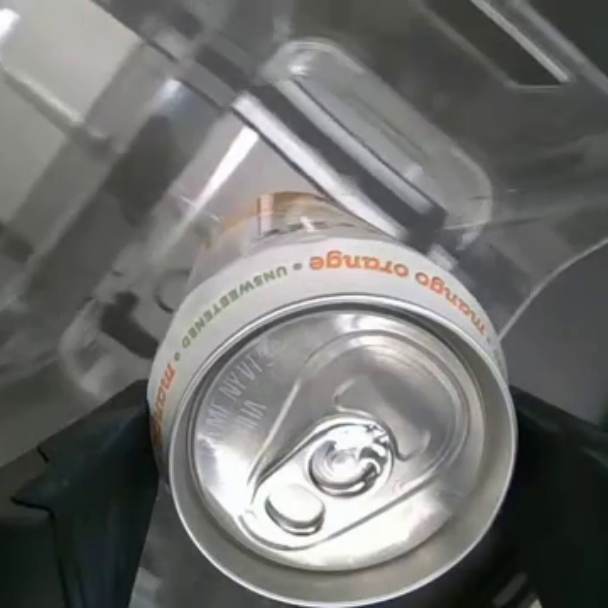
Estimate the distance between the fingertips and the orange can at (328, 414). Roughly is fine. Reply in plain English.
0.02 meters in a straight line.

